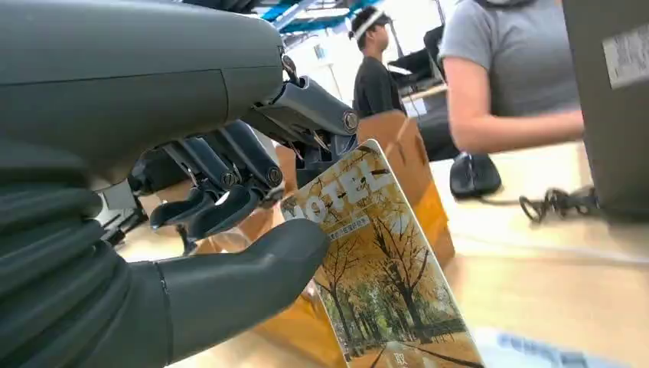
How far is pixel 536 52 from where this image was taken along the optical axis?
1.873 ft

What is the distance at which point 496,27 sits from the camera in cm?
58.8

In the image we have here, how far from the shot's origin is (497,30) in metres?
0.588

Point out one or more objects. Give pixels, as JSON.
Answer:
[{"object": "card", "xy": [375, 261]}]

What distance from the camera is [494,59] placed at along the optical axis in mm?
606
